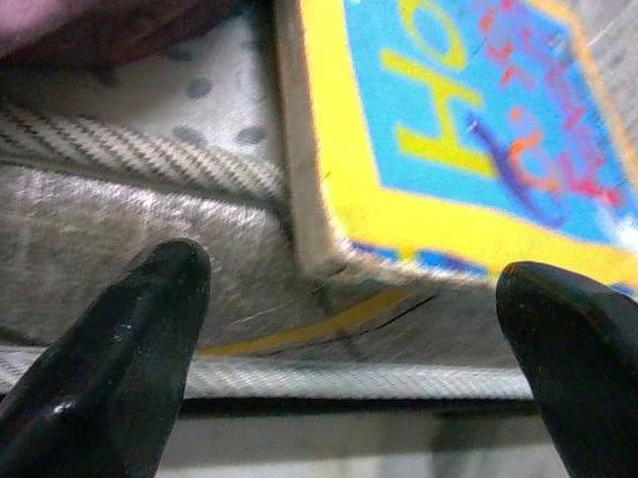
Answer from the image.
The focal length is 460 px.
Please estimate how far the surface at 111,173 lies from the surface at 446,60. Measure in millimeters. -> 110
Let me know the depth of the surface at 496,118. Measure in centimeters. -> 15.5
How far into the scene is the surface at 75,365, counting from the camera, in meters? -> 0.061
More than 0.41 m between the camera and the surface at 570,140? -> Nope.
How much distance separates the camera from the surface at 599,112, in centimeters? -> 21.2
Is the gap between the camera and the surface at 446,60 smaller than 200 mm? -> Yep.
